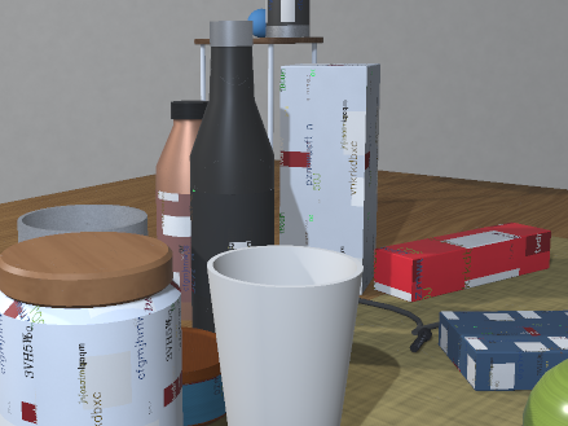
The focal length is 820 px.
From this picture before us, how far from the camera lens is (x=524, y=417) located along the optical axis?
40.3cm

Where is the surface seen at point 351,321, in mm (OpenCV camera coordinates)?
(33, 54, 421)

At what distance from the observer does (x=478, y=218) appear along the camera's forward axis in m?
1.036

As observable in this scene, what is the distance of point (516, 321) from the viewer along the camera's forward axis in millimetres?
588

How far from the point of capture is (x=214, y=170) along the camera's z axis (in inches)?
21.84

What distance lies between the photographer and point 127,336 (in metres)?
0.340

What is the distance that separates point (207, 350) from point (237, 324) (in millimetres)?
94

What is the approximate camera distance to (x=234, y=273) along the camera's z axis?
0.457 metres

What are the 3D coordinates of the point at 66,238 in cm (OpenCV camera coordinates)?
(-10.5, 1.3, 38.9)

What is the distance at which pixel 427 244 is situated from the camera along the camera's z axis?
75.0cm

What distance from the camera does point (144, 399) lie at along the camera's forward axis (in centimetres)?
35.1

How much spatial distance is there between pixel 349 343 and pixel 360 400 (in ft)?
0.338

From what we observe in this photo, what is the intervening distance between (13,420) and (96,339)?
5.6cm

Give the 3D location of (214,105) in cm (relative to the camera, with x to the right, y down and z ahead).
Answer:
(-4.8, -7.4, 56.1)

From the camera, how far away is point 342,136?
700 mm
